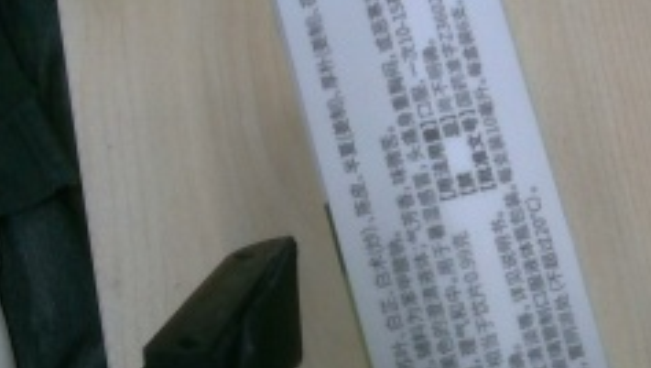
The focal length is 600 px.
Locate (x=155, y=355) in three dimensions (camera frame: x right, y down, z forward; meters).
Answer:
(-0.018, 0.019, 0.068)

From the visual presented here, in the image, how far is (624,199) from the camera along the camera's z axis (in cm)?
15.7

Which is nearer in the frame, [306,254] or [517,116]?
[517,116]

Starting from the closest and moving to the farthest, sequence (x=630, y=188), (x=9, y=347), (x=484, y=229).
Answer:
(x=484, y=229)
(x=630, y=188)
(x=9, y=347)

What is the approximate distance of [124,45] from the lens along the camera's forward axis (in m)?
0.18

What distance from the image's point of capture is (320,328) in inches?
6.31

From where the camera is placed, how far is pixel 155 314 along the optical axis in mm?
164

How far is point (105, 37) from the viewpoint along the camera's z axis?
177mm

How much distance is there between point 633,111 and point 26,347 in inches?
9.66

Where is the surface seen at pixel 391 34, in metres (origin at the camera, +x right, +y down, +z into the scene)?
(0.008, -0.017, 0.069)

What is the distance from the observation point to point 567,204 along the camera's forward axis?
158 millimetres

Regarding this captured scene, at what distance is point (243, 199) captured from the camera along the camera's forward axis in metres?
0.17

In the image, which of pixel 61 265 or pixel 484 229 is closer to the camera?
pixel 484 229

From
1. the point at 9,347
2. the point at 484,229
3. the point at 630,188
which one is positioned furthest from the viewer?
the point at 9,347

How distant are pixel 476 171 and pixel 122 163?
0.414 ft

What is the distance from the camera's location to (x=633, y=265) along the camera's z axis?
15.4 cm

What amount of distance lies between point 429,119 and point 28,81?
0.24m

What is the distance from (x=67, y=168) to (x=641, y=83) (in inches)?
8.56

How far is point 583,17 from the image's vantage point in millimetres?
165

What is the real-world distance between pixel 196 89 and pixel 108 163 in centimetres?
3.0

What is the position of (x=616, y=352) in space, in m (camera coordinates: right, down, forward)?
(0.080, 0.046, 0.151)

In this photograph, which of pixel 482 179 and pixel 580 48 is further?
pixel 580 48
